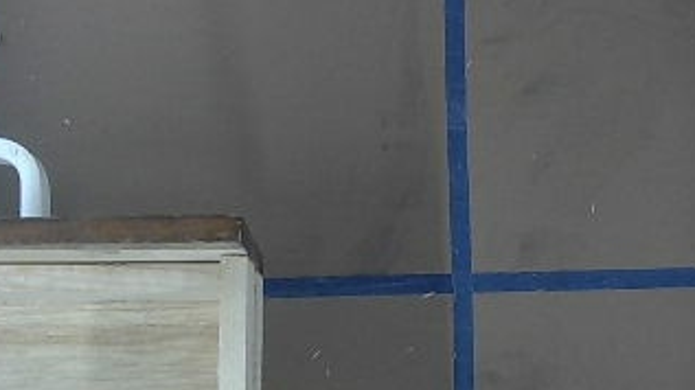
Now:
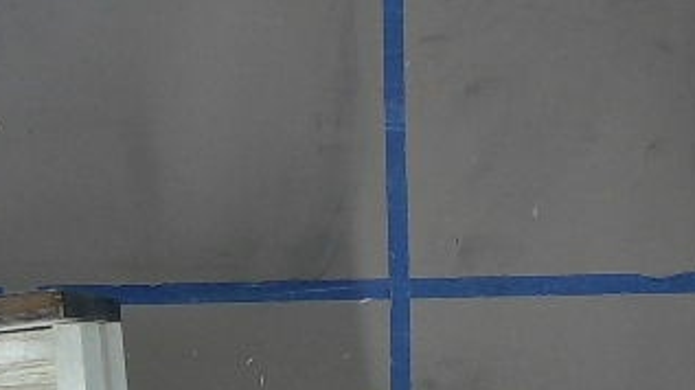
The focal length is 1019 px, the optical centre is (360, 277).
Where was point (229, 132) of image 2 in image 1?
[295, 132]
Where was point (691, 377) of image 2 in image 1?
out of view
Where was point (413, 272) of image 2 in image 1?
[475, 267]
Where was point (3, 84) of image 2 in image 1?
[77, 86]
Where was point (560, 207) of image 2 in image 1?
[617, 203]
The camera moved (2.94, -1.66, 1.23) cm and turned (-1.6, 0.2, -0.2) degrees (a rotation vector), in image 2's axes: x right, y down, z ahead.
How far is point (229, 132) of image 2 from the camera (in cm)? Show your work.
Same point in image 1: (295, 132)
Lens distortion: small
Corrected for the turn = (295, 132) rotated by (1.6, -0.2, 0.2) degrees = (292, 103)
Parallax in x = 292 - 229 = 63 px
Pixels from centre = 292 - 360 = -68 px
Depth = (focal length · move right - pixels from centre · move ahead) / parallax = (1019 · 2.94 - (-68) · 1.23) / 63 = (2995.86 - (-83.64)) / 63 = 3079.5 / 63 = 48.9 cm
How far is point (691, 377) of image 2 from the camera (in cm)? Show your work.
Same point in image 1: out of view, so can't triangulate
Depth ≈ 49.4 cm
